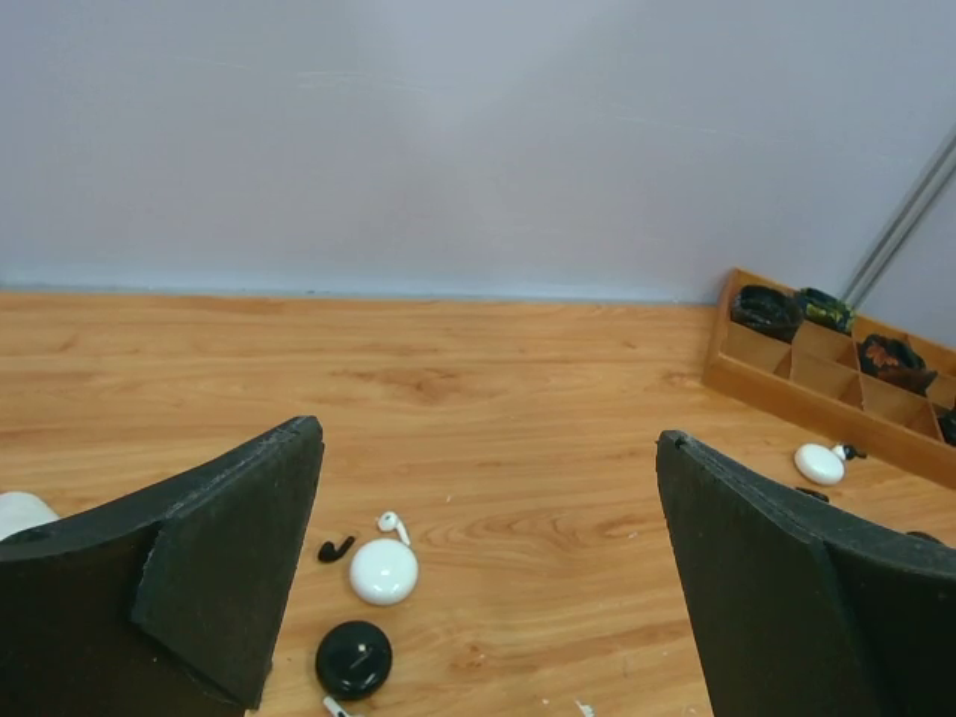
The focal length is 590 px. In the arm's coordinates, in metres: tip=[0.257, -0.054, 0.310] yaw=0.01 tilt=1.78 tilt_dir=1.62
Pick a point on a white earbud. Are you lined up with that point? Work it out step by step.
White earbud: pixel (390, 522)
Spot straight below the gripper: below the image
Error right in the image ≈ -0.023 m
Error up in the image ≈ 0.182 m
Image right, in the arm's axes = (cos(yaw), sin(yaw)) = (cos(0.01), sin(0.01)) = (1.000, 0.010)
Image up, in the arm's axes = (-sin(yaw), cos(yaw)) = (-0.010, 1.000)
Move = error right × image right + error up × image up = -0.023 × (1.000, 0.010) + 0.182 × (-0.010, 1.000) = (-0.025, 0.182) m
Goal = tip + move = (0.257, -0.054) + (-0.025, 0.182) = (0.232, 0.128) m
Length of the move = √((-0.025)² + 0.182²) = 0.184 m
Lined up (within 0.02 m)? 0.184 ≥ 0.02, so no
